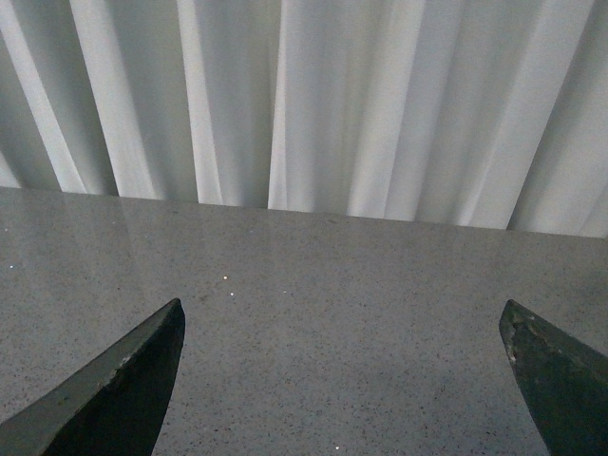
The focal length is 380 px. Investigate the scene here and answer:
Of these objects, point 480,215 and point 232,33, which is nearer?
point 232,33

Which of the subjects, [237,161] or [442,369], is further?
[237,161]

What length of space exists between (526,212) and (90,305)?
2.302ft

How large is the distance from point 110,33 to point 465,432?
66.6 cm

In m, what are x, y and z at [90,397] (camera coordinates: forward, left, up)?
(0.064, 0.036, -0.028)

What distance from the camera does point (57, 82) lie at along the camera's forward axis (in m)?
0.614

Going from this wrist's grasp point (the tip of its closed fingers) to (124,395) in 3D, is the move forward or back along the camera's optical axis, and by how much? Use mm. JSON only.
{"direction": "back", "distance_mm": 30}

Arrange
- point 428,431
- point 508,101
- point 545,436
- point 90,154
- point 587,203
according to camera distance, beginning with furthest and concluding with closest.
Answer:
point 90,154, point 587,203, point 508,101, point 428,431, point 545,436

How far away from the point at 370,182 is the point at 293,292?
10.06 inches

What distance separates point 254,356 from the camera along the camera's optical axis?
415 millimetres

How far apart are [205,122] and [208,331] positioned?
335mm

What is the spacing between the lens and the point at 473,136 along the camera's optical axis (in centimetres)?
60.5

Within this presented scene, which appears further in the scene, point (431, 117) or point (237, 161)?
point (237, 161)

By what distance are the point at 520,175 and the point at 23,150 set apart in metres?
0.908

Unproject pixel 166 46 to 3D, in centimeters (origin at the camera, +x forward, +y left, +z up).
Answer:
(57.9, 21.1, 28.9)

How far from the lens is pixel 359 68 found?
57.9cm

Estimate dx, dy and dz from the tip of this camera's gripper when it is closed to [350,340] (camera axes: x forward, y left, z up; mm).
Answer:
(338, -45, -103)

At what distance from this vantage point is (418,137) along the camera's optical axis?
0.597 meters

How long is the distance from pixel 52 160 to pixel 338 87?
545mm

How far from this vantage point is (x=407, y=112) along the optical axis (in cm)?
57.6

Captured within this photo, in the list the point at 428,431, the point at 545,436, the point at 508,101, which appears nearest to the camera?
the point at 545,436

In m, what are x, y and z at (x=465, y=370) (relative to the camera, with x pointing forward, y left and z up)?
(0.408, -0.176, -0.148)

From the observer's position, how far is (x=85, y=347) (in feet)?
1.368

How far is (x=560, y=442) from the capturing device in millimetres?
80

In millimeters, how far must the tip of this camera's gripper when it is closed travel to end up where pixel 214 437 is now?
299

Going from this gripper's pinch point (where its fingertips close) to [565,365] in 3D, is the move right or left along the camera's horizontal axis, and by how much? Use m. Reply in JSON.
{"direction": "right", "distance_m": 0.045}

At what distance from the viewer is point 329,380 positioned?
39.2cm
